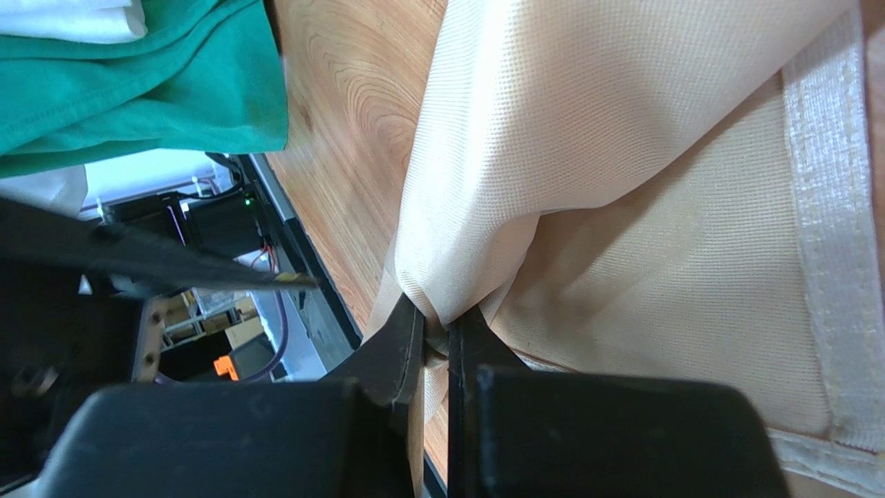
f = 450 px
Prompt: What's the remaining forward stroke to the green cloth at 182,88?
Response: Something like 6 in.

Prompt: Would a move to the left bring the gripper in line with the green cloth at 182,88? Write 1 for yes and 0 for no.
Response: 1

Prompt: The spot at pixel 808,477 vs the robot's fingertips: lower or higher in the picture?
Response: In the picture, the spot at pixel 808,477 appears lower than the robot's fingertips.

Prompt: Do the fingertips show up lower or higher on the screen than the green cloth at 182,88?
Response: The fingertips are lower in the picture.

